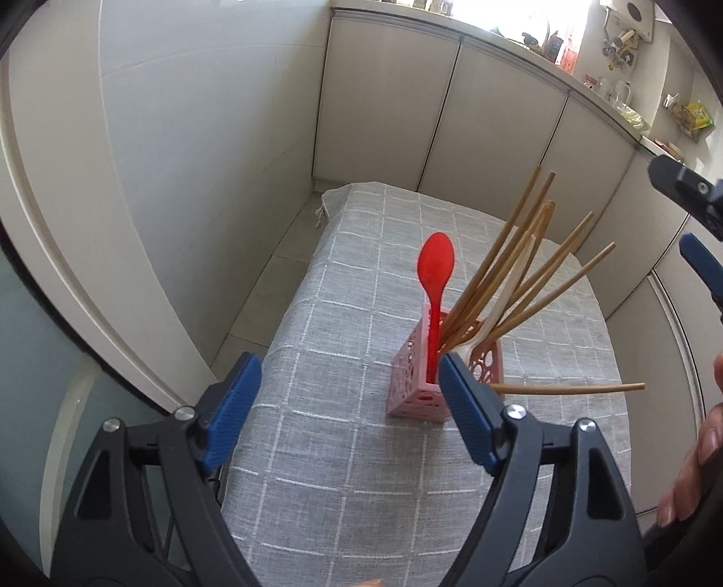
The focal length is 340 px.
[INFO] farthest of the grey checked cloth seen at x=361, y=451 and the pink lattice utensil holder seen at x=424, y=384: grey checked cloth
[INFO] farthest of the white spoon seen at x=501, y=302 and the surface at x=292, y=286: surface at x=292, y=286
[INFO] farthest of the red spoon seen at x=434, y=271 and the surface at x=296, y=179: surface at x=296, y=179
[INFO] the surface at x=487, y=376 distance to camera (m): 0.206
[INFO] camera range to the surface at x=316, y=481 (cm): 20.8
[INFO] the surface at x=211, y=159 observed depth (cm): 38.1
